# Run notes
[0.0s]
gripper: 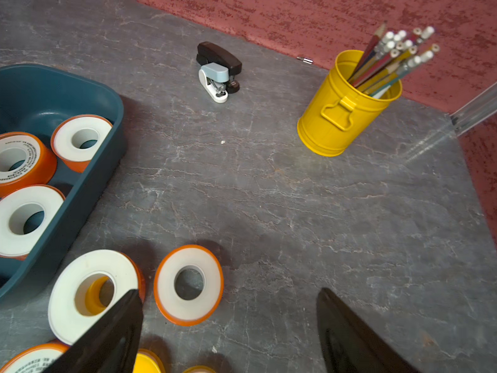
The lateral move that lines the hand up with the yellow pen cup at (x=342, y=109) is 15 cm to the right.
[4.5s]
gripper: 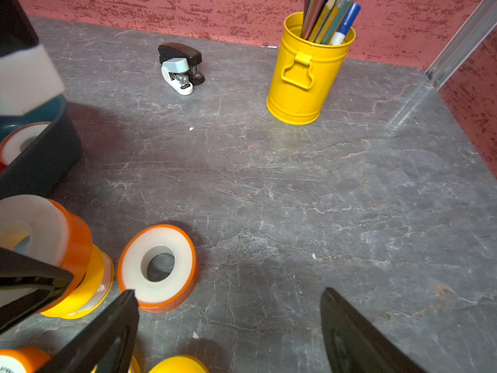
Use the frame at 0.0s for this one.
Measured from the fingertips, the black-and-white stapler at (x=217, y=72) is 32 cm away.
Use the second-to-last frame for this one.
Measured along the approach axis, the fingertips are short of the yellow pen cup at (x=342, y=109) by 23 cm.
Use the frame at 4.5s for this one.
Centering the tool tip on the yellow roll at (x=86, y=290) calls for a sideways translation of 11 cm to the left.
